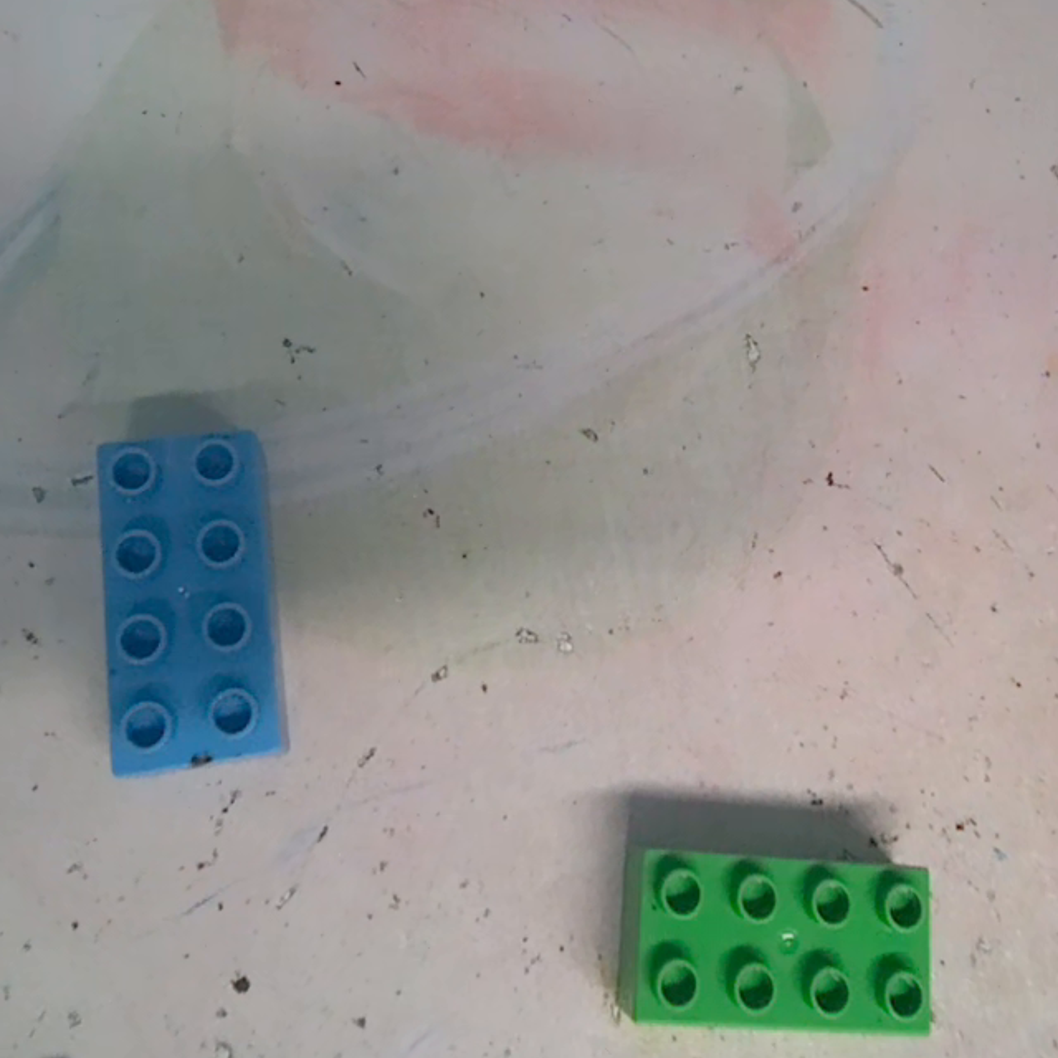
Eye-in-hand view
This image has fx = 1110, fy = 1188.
- open gripper how much for the blue square brick at (181, 491)? (Unit: m) Digits only.
= 0.03
- How far off is the green brick at (797, 946) from whoever took this picture? (Unit: m) Digits only.
= 0.23
- Need the green brick at (797, 946)'s length. (Unit: m) Digits only.
= 0.06
- In three-dimensional space, how far apart are the blue square brick at (181, 491) and the green brick at (797, 946)? (Unit: m) Digits only.
= 0.15
